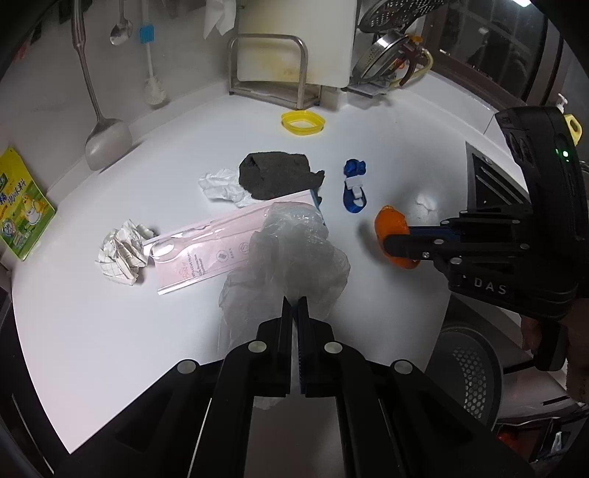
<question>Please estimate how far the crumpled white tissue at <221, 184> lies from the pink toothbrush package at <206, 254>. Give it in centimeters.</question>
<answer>10.2 cm</answer>
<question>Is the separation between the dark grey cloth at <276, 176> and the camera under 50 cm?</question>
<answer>yes</answer>
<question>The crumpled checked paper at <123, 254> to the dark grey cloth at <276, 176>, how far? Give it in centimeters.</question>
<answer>17.9 cm</answer>
